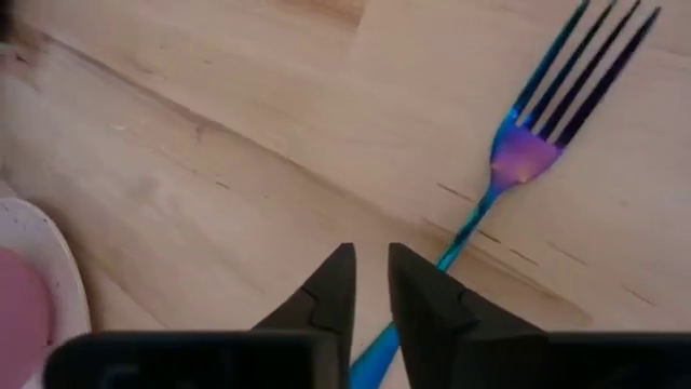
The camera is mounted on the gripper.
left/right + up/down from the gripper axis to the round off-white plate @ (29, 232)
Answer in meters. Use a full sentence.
In gripper coordinates, pointing the fingers straight at the round off-white plate @ (29, 232) calls for a shift of 0.268 meters left and 0.071 meters down.
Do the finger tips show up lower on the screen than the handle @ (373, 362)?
No.
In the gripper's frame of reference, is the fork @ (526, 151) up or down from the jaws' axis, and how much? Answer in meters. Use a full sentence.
The gripper's vertical error to the fork @ (526, 151), expressed in its own frame, is 0.025 meters up.
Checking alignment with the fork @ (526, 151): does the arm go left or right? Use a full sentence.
To line up with the fork @ (526, 151), the gripper must shift right.
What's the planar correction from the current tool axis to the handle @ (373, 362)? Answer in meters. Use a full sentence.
The sideways and vertical offset from the gripper's axis to the handle @ (373, 362) is 0.004 meters right and 0.078 meters down.
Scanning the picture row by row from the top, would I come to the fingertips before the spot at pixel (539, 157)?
No.
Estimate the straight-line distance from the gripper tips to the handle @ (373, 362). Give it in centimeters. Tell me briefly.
Straight-line range from the fingertips to the handle @ (373, 362): 8.6 centimeters.
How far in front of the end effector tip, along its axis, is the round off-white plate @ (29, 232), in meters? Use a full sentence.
The axial distance from the jaws to the round off-white plate @ (29, 232) is 0.160 meters.
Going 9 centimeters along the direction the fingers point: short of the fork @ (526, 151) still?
no
